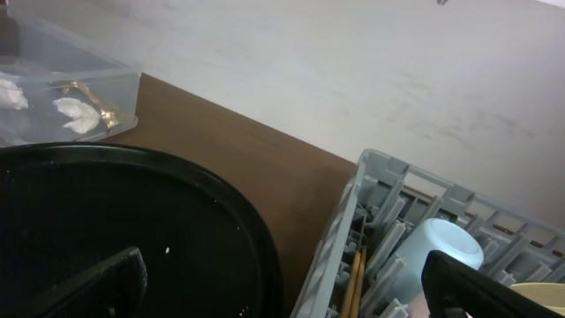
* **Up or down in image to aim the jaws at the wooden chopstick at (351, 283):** down
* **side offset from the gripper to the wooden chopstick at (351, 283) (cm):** 7.4 right
